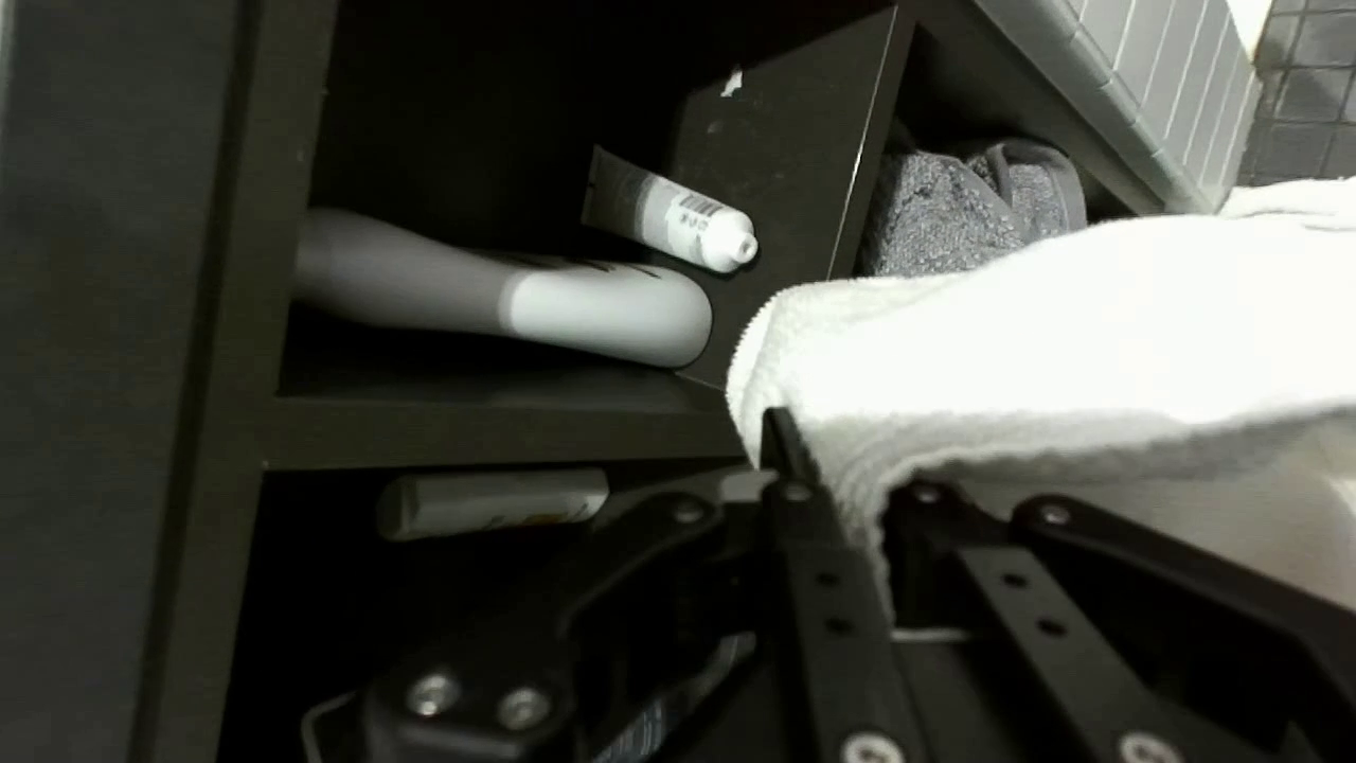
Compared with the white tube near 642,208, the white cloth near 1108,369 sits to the right in the photo.
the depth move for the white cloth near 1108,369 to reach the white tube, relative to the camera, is farther
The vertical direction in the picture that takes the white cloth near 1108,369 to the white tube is up.
